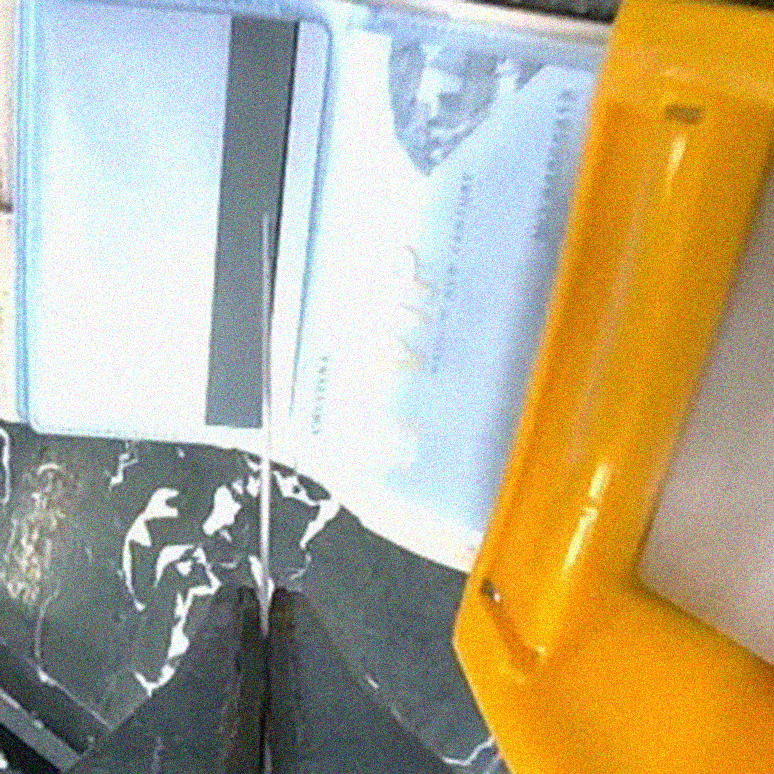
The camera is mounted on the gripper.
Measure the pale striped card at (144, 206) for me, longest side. Approximately 0.094 metres.
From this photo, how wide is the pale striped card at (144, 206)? Approximately 0.054 metres.
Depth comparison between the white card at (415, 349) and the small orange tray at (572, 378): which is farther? The white card.
